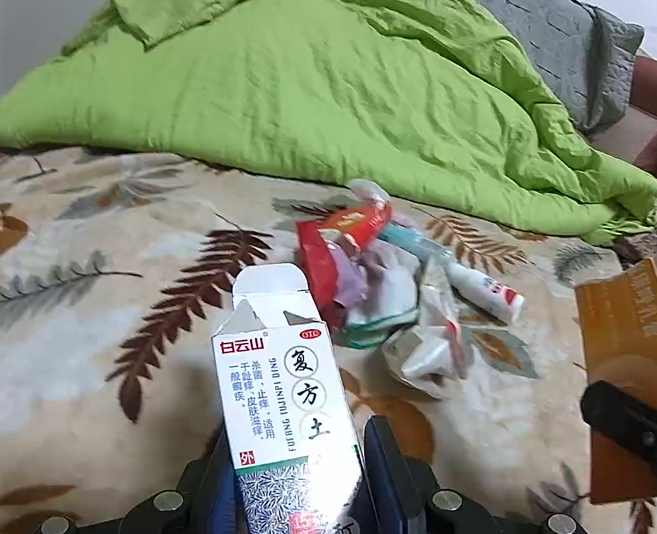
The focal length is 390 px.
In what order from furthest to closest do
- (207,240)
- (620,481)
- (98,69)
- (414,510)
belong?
(98,69) → (207,240) → (620,481) → (414,510)

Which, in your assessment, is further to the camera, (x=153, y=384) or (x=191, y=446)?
(x=153, y=384)

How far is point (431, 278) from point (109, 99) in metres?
0.495

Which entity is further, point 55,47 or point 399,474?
point 55,47

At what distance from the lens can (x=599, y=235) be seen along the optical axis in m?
0.619

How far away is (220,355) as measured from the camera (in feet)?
0.336

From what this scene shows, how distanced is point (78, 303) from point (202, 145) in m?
0.318

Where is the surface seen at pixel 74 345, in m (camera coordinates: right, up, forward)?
(-0.161, -0.045, 0.204)

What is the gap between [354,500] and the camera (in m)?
0.089

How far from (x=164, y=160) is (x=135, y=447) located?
0.412 m

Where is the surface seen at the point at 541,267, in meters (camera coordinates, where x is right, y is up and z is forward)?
(0.291, 0.008, 0.476)

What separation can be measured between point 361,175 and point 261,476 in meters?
0.477

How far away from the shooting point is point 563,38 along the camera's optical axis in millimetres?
717

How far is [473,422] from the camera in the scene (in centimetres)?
22.5

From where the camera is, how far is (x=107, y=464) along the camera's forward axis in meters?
0.148

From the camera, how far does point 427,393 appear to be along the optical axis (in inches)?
9.27

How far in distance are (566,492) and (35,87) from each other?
0.813 meters

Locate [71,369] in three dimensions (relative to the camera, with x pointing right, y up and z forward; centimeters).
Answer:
(-15.4, -5.6, 18.9)

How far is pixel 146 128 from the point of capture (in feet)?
1.554

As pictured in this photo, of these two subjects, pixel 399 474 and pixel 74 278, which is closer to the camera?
pixel 399 474

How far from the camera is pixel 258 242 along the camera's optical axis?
0.362 meters

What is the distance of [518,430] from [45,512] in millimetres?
283

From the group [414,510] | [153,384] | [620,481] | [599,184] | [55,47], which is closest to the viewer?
[414,510]
